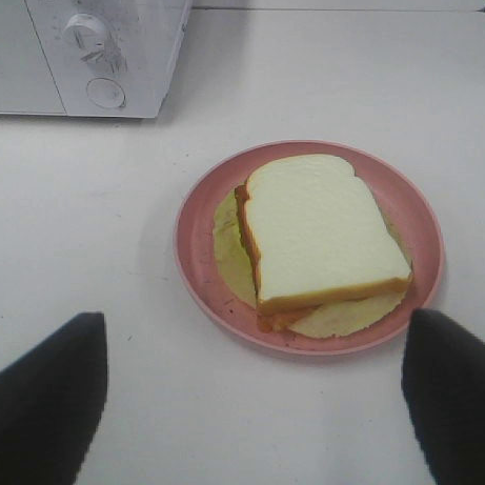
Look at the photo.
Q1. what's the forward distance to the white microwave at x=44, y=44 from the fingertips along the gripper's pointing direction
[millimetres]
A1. 393

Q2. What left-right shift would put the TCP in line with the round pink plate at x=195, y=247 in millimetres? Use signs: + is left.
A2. 43

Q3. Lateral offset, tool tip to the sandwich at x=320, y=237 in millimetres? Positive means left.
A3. -52

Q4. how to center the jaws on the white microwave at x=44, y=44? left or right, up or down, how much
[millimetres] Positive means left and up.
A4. (178, 44)

